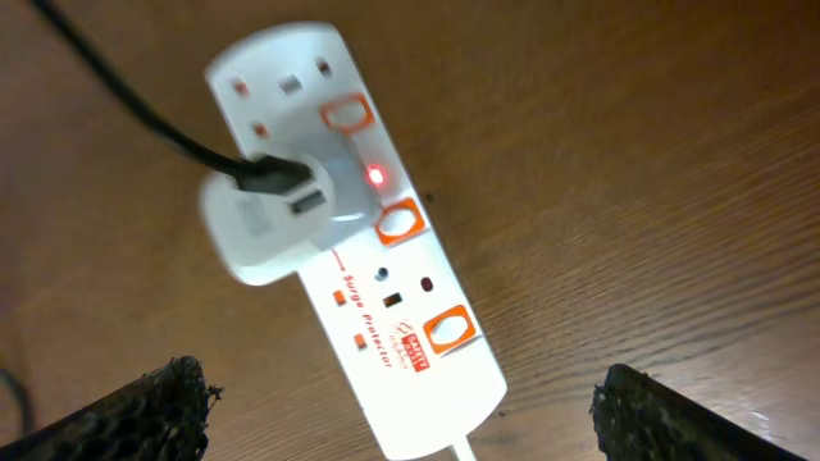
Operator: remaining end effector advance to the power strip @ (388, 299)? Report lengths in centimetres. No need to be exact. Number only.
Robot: 8
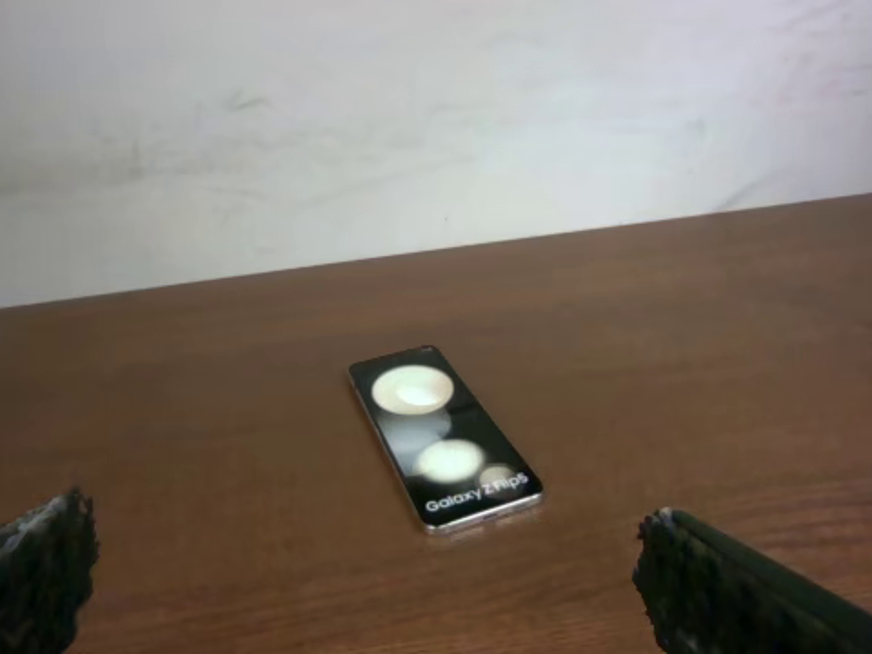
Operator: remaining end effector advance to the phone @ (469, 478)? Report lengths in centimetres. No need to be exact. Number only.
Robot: 19
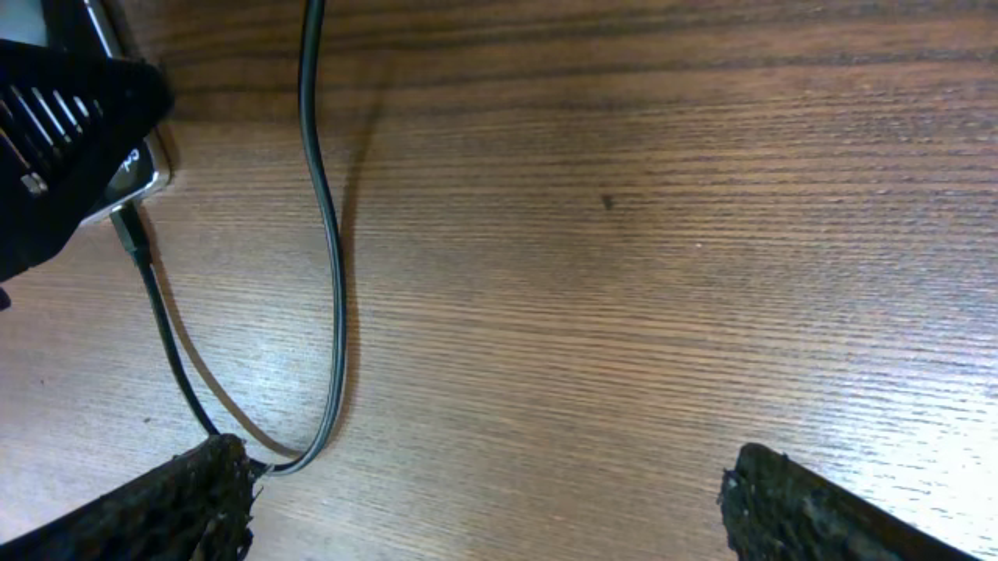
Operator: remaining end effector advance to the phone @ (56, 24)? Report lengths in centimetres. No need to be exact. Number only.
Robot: 15
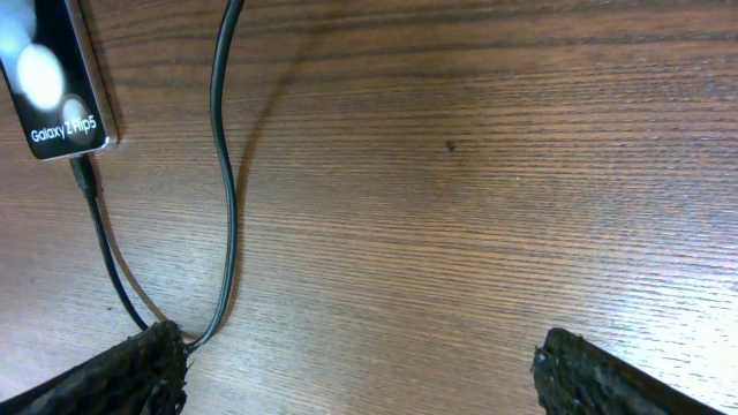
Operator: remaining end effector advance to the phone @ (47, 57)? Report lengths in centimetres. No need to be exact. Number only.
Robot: 15
